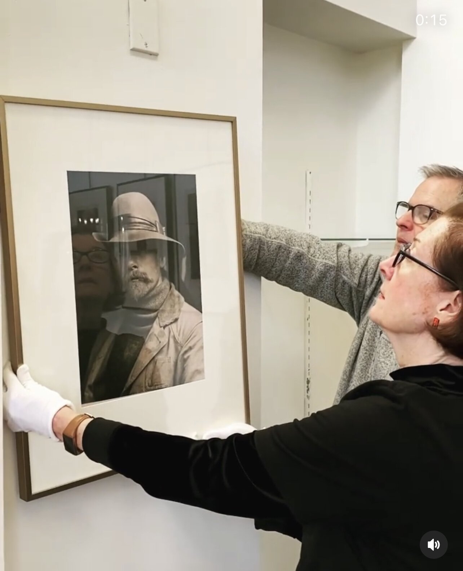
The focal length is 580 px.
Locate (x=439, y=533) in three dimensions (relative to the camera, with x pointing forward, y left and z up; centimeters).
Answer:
(71, -25, -30)

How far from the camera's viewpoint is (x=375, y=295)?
49.2 inches

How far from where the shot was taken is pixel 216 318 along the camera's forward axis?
3.41 ft

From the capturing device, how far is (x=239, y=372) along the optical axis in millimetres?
1090

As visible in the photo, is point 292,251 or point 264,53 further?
point 264,53

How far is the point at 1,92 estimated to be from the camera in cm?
78

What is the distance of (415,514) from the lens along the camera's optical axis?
71cm

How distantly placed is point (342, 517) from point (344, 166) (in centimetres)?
119

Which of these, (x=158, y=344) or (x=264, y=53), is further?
(x=264, y=53)

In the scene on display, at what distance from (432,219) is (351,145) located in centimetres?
65

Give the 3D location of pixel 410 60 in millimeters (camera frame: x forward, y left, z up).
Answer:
(1578, -485, 611)

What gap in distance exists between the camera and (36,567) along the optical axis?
0.86 m

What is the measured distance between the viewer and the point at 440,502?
70 centimetres

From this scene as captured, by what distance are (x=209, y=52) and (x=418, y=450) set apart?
743 millimetres

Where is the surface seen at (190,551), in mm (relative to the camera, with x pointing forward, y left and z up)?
(1071, 75, -489)

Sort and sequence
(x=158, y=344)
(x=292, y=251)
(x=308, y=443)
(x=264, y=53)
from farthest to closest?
(x=264, y=53) → (x=292, y=251) → (x=158, y=344) → (x=308, y=443)

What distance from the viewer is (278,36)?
4.87 ft

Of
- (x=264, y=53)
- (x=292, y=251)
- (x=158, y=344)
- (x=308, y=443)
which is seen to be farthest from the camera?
(x=264, y=53)

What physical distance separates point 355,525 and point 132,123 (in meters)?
0.65

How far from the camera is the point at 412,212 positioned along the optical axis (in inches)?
45.9

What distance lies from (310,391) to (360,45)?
98 centimetres

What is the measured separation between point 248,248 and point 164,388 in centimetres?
32

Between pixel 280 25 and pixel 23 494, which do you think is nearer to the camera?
pixel 23 494
